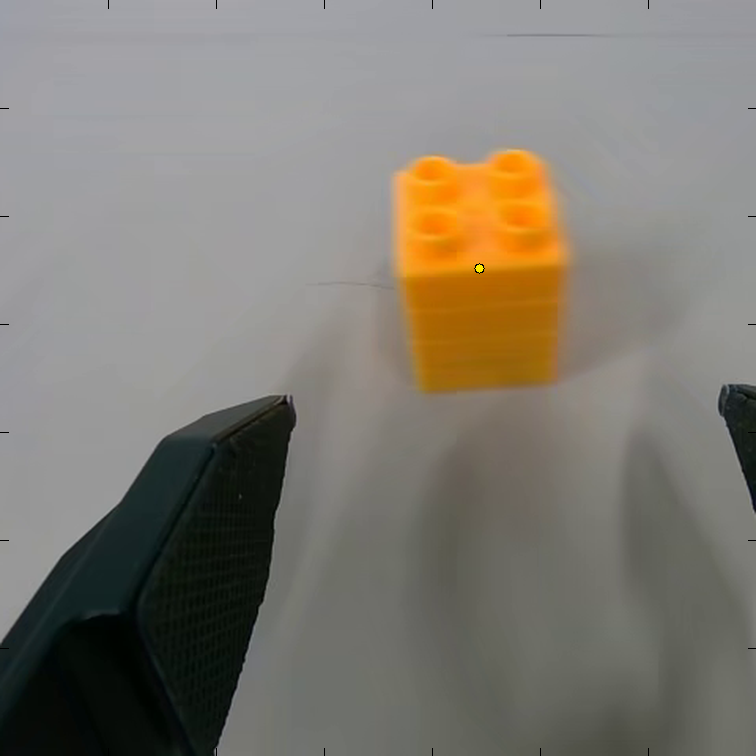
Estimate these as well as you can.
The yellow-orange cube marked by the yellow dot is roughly 1.2 inches across.
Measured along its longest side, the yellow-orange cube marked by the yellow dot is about 1.9 inches.
